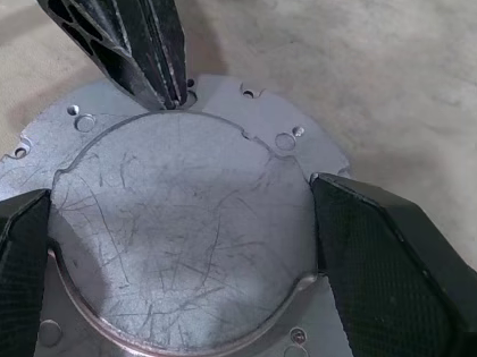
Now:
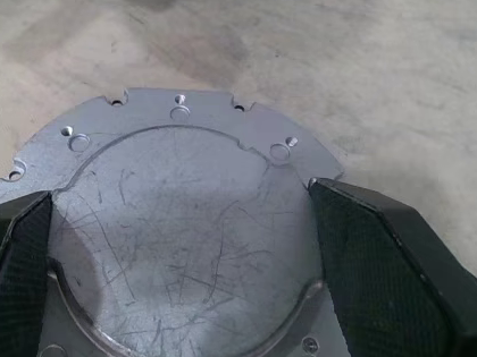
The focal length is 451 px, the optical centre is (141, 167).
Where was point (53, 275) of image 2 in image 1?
[52, 254]
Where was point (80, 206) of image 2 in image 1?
[80, 188]
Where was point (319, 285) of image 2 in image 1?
[312, 278]
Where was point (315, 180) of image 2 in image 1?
[316, 175]
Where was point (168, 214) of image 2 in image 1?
[170, 200]
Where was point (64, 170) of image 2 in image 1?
[68, 150]
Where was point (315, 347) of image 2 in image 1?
[302, 338]
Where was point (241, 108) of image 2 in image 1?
[250, 94]
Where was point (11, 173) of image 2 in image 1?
[17, 150]
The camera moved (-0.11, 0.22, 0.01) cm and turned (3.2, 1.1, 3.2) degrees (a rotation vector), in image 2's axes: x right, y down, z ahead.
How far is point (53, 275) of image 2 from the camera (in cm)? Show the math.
Same point in image 1: (52, 254)
Lens distortion: small
With the camera's turn undone = (52, 254) rotated by (-3.2, -1.1, -3.2) degrees = (48, 286)
Shift in y = 286 − 275 = 11 px
Pixels from centre = 286 − 167 = 119 px
Depth = (focal length × move down − pixels from centre × move ahead) ÷ shift = (451 × 0.22 − 119 × 0.01) ÷ 11 = (99.22 − 1.19) ÷ 11 = 98.03 ÷ 11 = 8.9 cm
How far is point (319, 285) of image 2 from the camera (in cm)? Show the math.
Same point in image 1: (312, 278)
Lens distortion: small
With the camera's turn undone = (312, 278) rotated by (-3.2, -1.1, -3.2) degrees = (311, 295)
Shift in y = 295 − 285 = 10 px
Pixels from centre = 295 − 167 = 128 px
Depth = (focal length × move down − pixels from centre × move ahead) ÷ shift = (451 × 0.22 − 128 × 0.01) ÷ 10 = (99.22 − 1.28) ÷ 10 = 97.94 ÷ 10 = 9.8 cm
